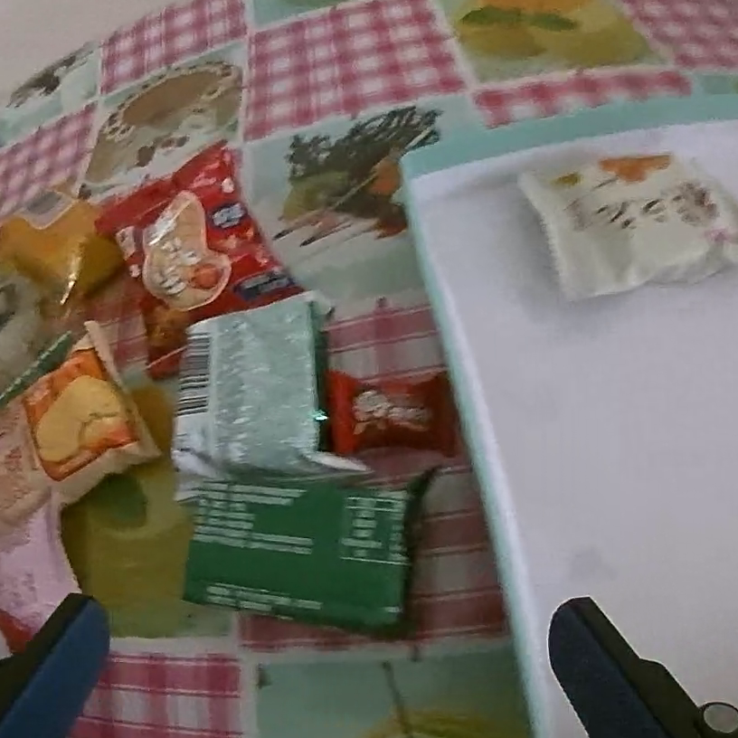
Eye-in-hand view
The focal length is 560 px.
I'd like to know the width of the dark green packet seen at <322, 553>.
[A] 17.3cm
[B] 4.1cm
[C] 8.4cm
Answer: [B]
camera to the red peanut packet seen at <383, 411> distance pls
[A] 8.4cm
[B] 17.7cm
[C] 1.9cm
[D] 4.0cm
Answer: [B]
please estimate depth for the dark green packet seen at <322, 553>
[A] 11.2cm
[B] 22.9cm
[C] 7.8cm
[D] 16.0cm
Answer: [D]
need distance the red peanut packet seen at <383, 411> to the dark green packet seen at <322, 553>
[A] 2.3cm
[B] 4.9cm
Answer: [B]
